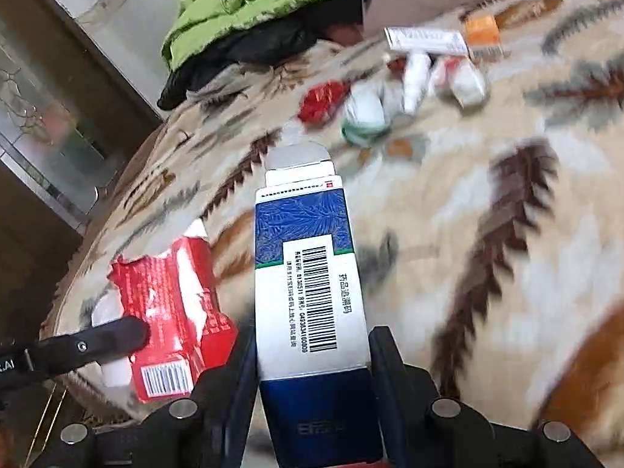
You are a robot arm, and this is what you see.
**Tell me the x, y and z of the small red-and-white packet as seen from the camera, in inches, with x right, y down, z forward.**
(-3.1, 1.1, 7.5)

